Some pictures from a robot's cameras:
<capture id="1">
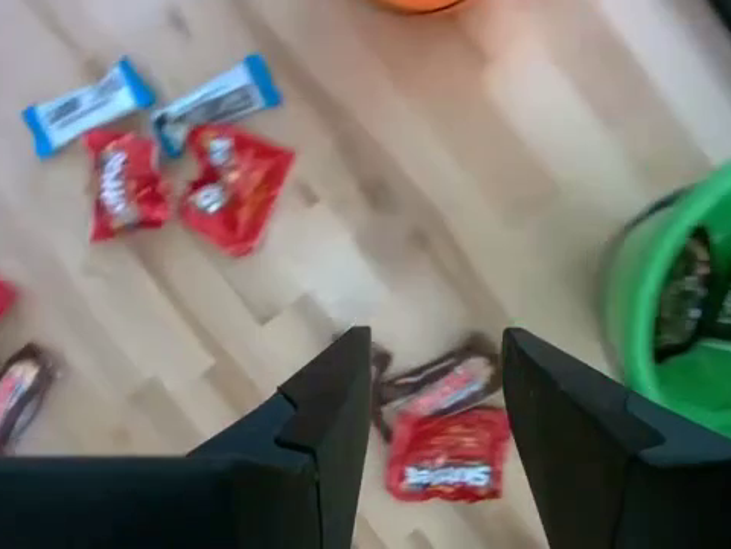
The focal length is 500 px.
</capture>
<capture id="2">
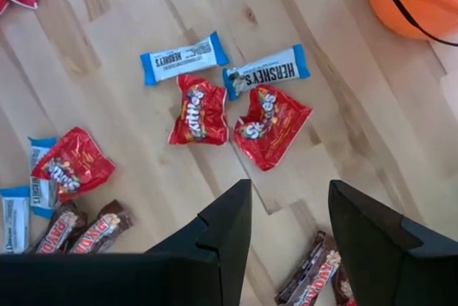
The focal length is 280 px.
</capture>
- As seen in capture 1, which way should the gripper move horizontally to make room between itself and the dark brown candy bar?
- Right
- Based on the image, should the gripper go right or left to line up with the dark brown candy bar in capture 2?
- Left
